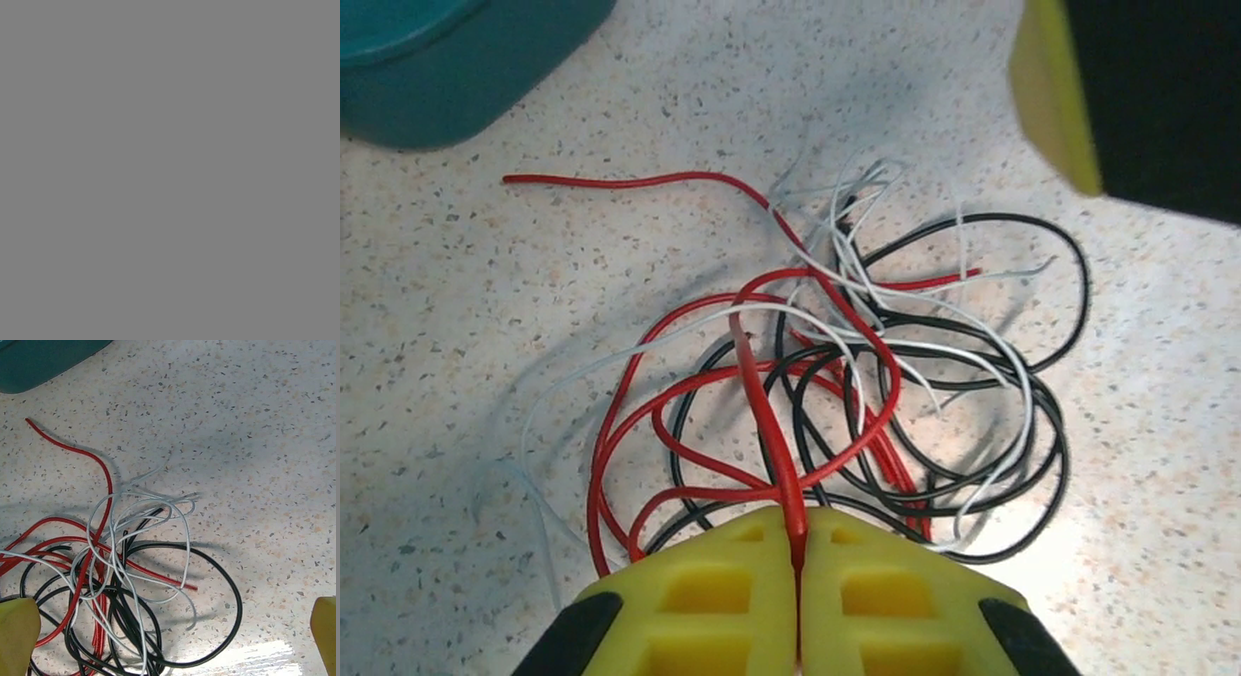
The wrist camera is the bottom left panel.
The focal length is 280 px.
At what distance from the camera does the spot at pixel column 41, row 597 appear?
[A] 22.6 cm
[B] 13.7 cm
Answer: [A] 22.6 cm
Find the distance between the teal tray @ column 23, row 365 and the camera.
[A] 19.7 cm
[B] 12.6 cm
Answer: [A] 19.7 cm
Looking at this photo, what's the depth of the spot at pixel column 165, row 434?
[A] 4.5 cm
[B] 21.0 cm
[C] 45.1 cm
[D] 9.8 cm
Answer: [B] 21.0 cm
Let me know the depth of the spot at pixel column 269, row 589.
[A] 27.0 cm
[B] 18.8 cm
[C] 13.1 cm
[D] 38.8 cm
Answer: [B] 18.8 cm
